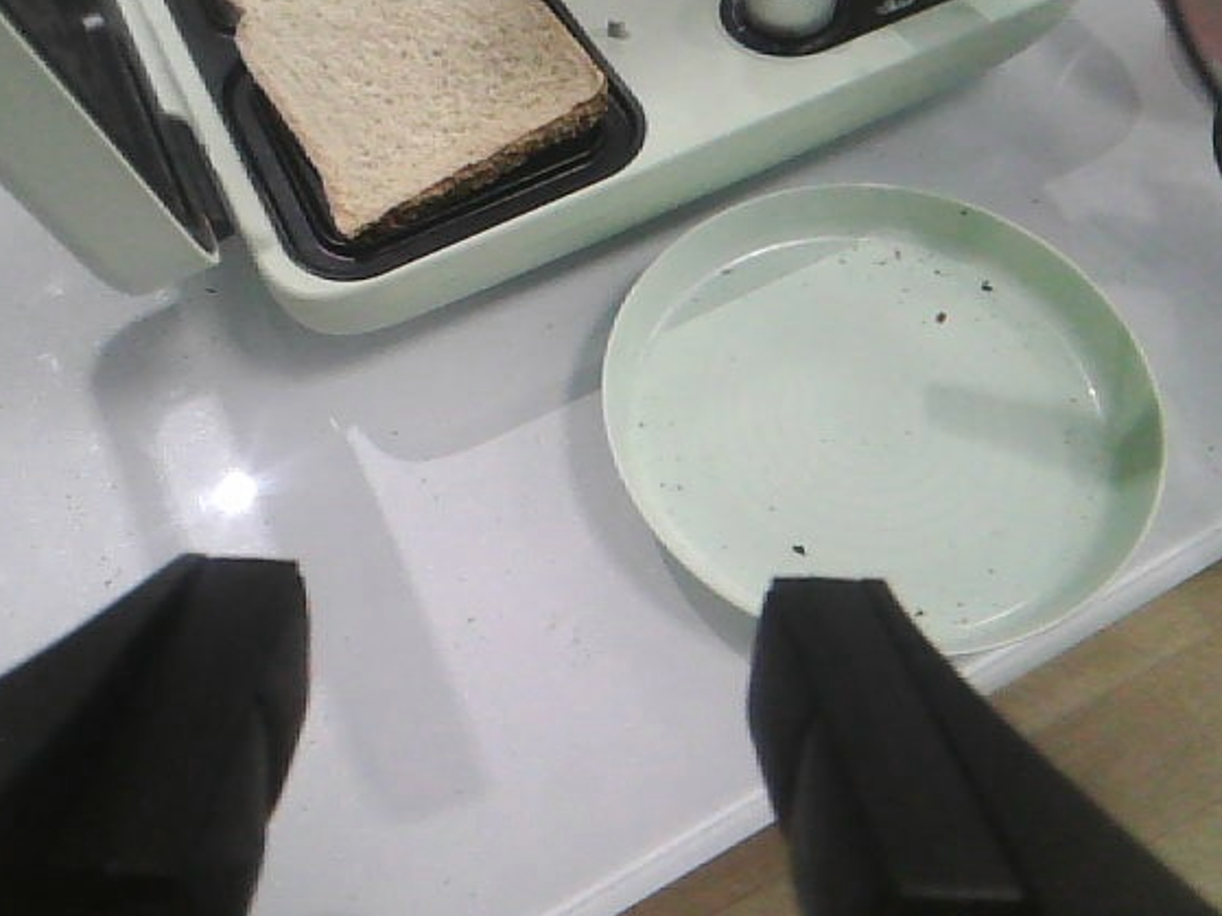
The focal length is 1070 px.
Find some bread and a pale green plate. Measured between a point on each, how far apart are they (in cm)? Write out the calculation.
Bread: at (394, 38), depth ≈ 38.7 cm
Pale green plate: at (866, 379), depth ≈ 38.7 cm
Difference in the image plane ≈ 21.0 cm
Depth difference = 38.7 − 38.7 = 0.0 cm
Straight-line distance = √(difference in the image plane² + depth difference²) = √(21.0² + 0.0²) = 21.0 cm
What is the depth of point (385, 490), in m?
0.381
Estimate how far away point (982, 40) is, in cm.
41.2
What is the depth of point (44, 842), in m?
0.073
